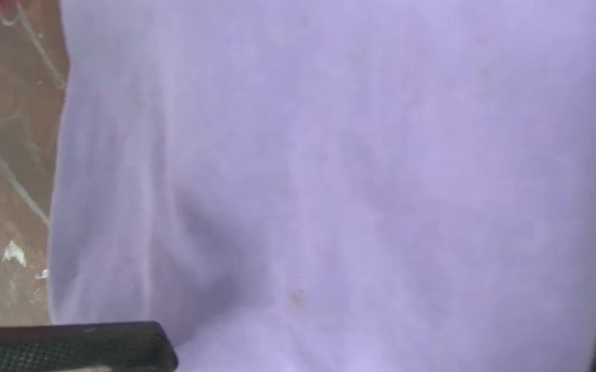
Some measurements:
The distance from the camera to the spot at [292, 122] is 100 mm.
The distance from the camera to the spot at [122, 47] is 158 mm.
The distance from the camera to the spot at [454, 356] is 81 mm.
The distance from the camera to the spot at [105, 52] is 167 mm.
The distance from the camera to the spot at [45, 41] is 243 mm.
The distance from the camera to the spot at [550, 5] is 68 mm.
